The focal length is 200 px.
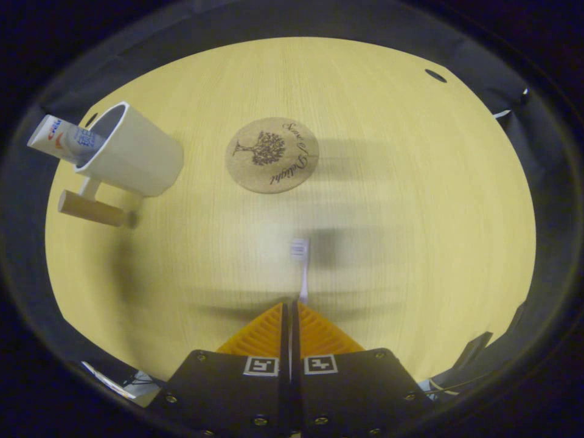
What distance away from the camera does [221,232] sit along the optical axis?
0.179 meters

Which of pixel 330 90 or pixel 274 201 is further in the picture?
pixel 330 90

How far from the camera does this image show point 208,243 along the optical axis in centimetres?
17.7

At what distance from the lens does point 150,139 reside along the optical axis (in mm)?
125

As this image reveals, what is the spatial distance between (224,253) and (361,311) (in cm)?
14.7

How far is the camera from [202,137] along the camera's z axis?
7.83 inches

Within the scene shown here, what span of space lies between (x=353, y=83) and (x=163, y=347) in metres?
0.488

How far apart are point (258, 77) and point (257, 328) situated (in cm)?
34.6

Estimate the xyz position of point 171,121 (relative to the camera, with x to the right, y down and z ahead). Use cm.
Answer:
(-17.4, -16.3, 21.0)

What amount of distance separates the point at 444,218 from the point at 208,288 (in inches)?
10.46

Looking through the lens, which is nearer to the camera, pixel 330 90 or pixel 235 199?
pixel 235 199

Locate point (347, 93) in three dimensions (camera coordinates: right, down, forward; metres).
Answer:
(0.075, -0.192, 0.206)

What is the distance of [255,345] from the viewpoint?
8.1cm

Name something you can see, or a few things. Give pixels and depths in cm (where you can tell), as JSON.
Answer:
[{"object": "round cork coaster", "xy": [271, 155], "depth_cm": 18.8}, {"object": "white cup", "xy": [134, 152], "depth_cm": 11.2}, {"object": "desk", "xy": [398, 200], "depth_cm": 17.8}, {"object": "toothbrush", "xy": [301, 249], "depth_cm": 17.4}, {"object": "toothpaste", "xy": [62, 138]}]

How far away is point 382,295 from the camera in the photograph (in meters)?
0.162

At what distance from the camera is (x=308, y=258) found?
172mm

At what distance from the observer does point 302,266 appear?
171 millimetres

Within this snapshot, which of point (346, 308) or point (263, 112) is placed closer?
point (346, 308)
